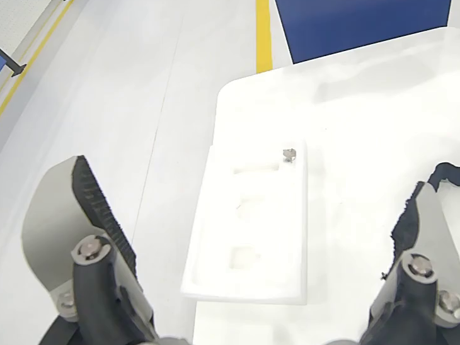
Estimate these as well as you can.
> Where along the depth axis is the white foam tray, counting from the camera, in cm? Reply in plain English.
The depth of the white foam tray is 50.6 cm.
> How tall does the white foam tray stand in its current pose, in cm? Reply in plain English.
The white foam tray rises 4.4 cm from the tabletop.
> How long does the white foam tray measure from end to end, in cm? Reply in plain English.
Based on the photo, the length of the white foam tray is estimated at 30.3 cm.
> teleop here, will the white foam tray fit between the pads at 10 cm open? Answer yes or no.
No
